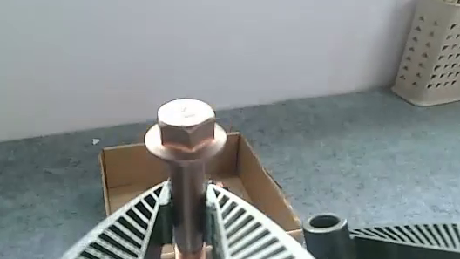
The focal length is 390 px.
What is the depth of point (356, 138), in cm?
53.7
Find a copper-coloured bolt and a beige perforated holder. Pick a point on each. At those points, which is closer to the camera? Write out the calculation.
Copper-coloured bolt: at (185, 130), depth ≈ 9.8 cm
Beige perforated holder: at (441, 50), depth ≈ 57.5 cm
Depths: 9.8 < 57.5
Closer: copper-coloured bolt
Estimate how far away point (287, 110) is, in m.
0.593
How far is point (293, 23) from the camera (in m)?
0.550
